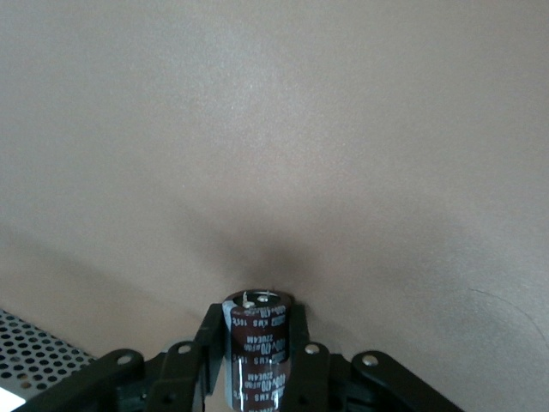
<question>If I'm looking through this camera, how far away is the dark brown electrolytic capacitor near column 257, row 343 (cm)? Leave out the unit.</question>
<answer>13.9</answer>
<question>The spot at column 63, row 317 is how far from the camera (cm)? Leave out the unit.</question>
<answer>17.9</answer>
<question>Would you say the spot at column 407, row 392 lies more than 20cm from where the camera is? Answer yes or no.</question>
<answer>No</answer>
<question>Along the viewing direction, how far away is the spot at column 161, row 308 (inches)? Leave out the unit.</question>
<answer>6.8</answer>
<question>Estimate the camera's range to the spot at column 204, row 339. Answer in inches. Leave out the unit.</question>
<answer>5.1</answer>
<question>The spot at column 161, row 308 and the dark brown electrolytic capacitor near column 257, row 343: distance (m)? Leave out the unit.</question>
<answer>0.061</answer>
